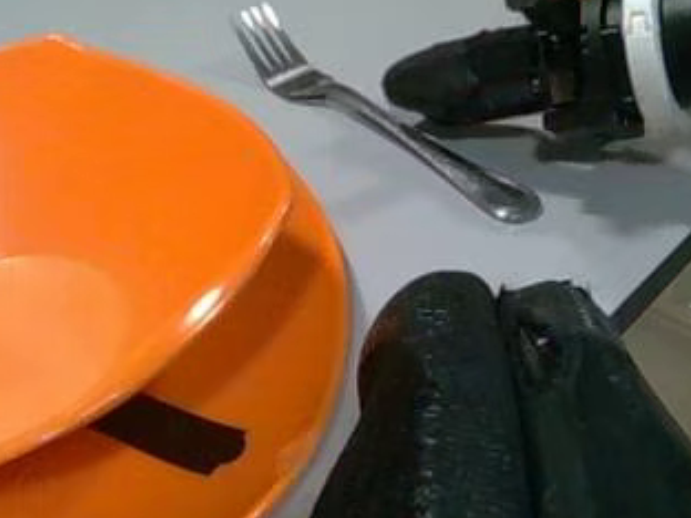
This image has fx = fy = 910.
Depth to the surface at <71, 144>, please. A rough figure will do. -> 30 cm
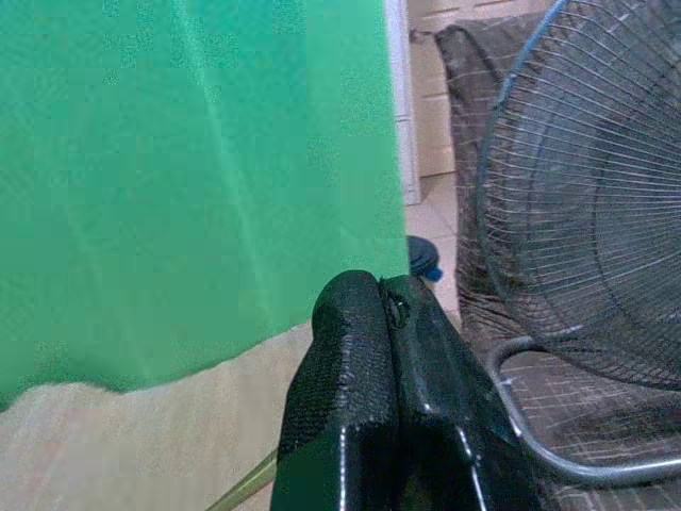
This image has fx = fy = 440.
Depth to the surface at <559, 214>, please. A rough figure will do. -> 39 cm
